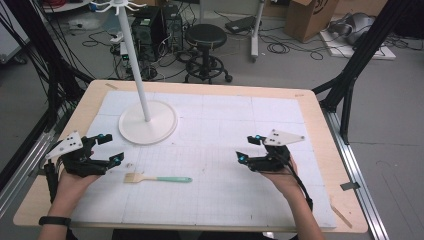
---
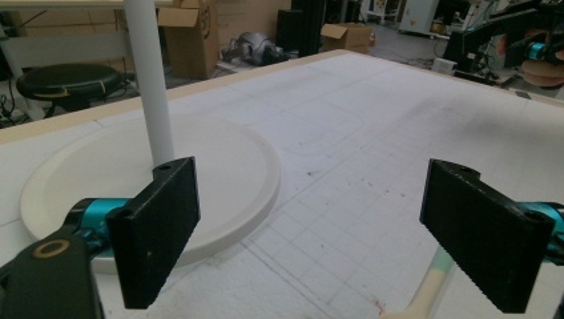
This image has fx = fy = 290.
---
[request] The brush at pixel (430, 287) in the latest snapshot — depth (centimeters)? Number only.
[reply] 18.9
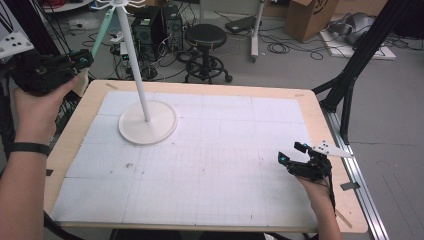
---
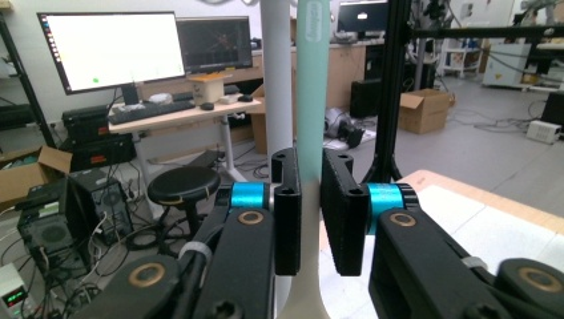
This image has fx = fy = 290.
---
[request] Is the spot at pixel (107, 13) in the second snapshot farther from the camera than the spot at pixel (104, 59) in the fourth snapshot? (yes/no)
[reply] yes
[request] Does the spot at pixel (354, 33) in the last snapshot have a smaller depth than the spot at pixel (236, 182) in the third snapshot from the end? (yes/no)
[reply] no
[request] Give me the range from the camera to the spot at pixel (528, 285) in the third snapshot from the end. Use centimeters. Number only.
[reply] 6.4
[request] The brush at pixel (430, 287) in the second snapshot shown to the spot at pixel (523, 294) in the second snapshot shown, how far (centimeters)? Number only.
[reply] 14.2
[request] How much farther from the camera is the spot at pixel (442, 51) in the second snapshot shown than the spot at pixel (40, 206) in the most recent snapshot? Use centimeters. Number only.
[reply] 271.4
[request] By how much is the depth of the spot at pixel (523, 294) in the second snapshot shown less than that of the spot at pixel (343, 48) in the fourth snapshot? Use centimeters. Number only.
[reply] 319.3
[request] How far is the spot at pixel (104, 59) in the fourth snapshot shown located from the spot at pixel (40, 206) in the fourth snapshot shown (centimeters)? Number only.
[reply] 77.1
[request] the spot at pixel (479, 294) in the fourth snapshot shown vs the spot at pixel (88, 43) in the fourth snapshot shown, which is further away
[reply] spot at pixel (88, 43) in the fourth snapshot shown
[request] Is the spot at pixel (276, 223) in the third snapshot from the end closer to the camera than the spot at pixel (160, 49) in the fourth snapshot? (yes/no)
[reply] yes
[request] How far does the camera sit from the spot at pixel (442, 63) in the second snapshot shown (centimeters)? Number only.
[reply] 289.0
